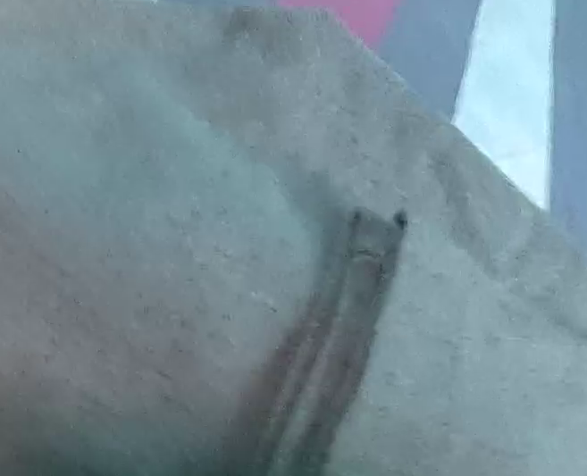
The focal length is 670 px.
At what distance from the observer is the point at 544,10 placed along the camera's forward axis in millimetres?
417

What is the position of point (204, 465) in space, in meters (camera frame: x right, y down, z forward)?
(-0.022, 0.054, 0.151)

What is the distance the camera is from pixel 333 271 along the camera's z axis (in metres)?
0.19

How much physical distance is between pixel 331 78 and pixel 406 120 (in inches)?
1.24

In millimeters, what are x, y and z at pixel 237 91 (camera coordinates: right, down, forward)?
(-19, -51, 221)

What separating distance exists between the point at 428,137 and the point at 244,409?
12.8 centimetres

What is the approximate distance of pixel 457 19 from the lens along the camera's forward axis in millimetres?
350

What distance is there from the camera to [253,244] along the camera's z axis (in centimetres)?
18.5

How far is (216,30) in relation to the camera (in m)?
0.24

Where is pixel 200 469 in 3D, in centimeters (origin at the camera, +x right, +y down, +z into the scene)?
(-2.3, 5.5, 15.0)

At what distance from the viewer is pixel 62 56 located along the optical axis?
20.1cm

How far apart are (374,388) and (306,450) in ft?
0.09

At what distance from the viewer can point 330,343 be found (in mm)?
174

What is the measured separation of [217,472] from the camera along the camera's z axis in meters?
0.15

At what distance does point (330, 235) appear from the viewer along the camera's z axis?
0.651ft
